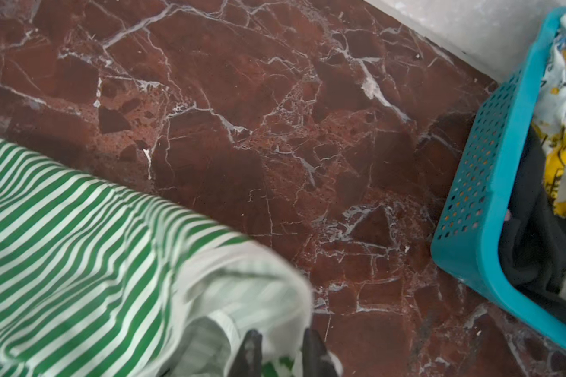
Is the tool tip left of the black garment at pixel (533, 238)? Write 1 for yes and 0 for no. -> 1
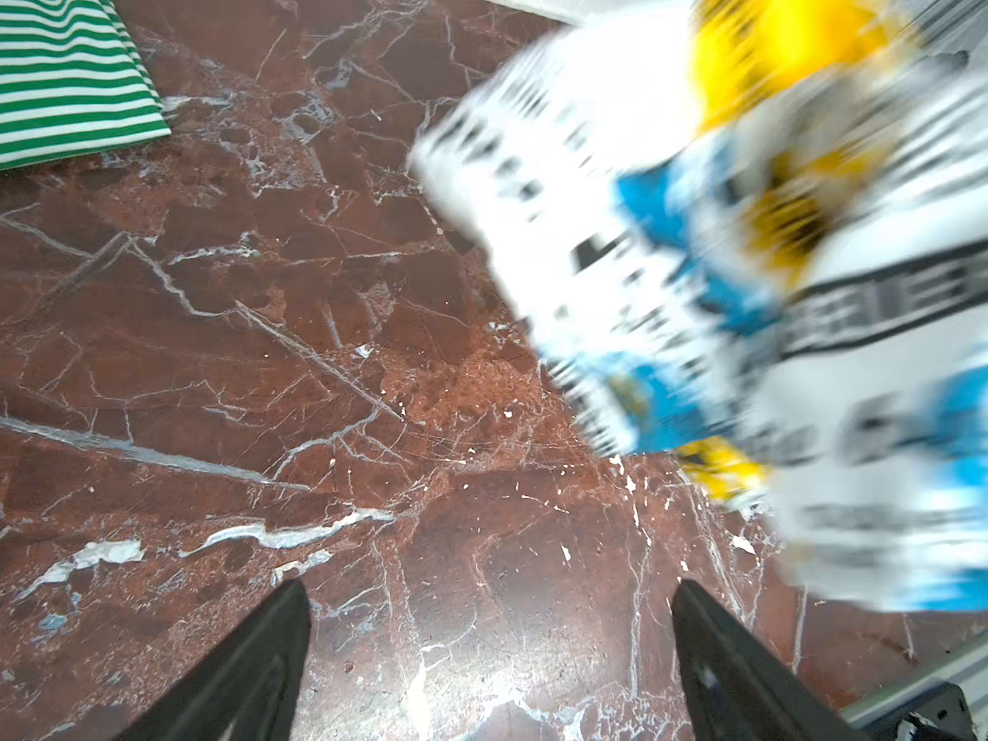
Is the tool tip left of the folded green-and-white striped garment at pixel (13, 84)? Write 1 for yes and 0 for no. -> 0
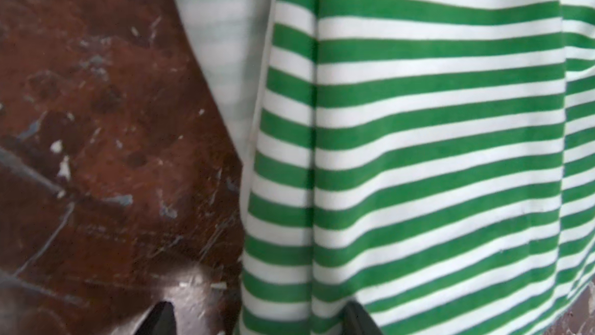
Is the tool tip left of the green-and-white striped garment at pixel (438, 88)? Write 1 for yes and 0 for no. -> 1
